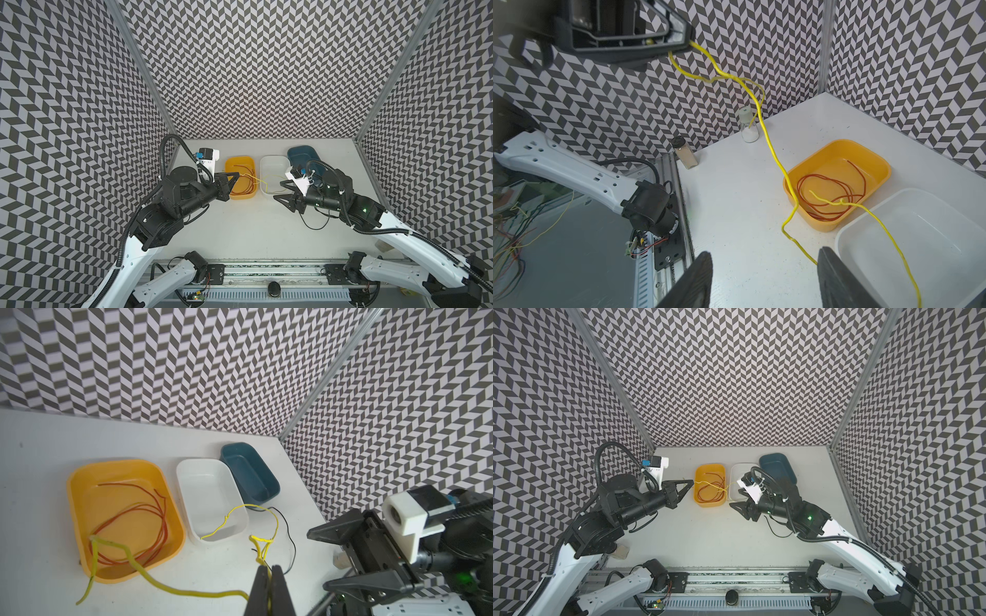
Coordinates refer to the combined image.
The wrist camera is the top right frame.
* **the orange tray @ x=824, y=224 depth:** 363 millimeters
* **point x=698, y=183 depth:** 629 millimeters
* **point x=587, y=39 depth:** 160 millimeters
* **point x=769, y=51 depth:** 660 millimeters
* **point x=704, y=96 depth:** 663 millimeters
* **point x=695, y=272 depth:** 74 millimeters
